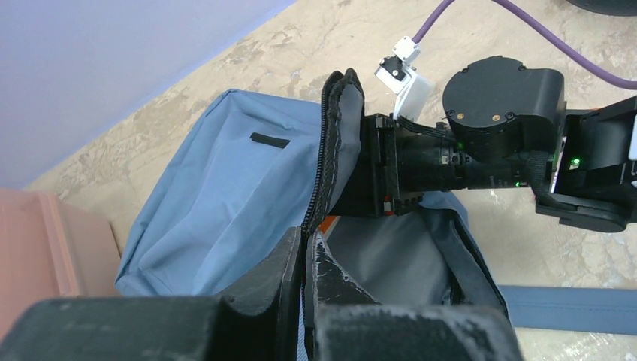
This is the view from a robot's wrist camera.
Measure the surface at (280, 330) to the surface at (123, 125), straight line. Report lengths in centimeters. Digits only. 65.7
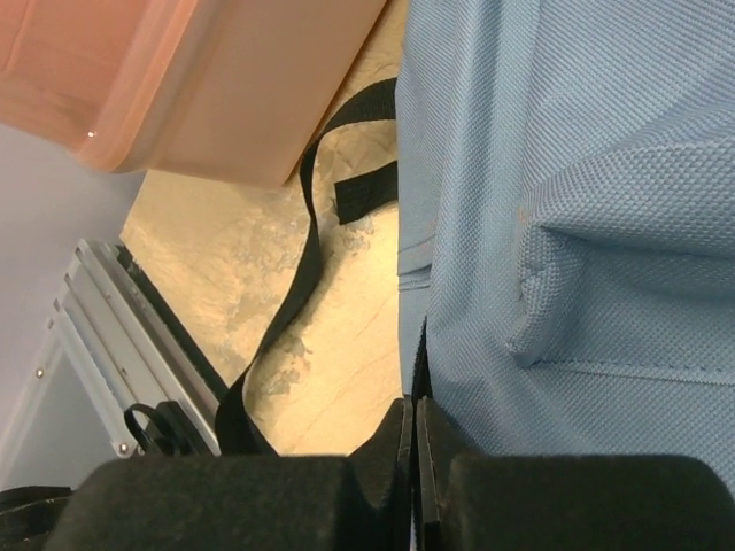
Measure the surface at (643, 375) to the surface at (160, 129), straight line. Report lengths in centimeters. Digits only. 22.6
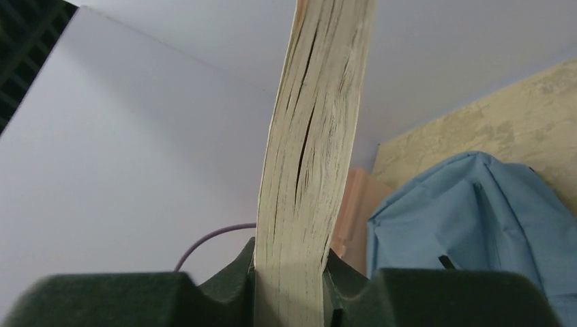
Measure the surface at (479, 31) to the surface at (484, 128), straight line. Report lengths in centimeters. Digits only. 16.8
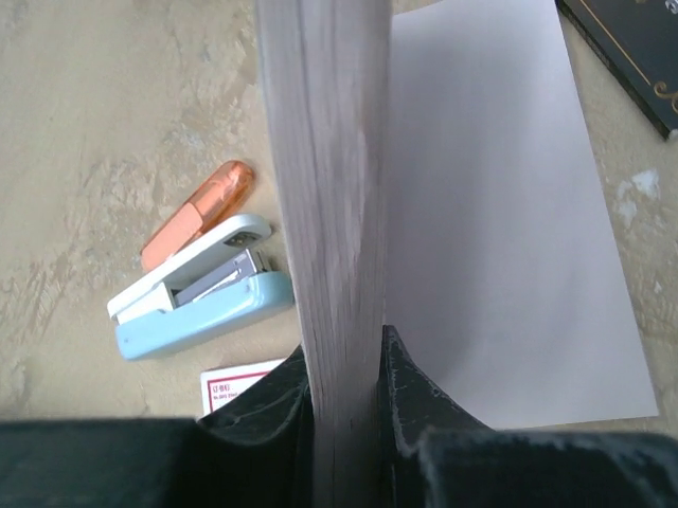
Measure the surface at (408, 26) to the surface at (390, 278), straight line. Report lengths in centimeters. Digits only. 13.2
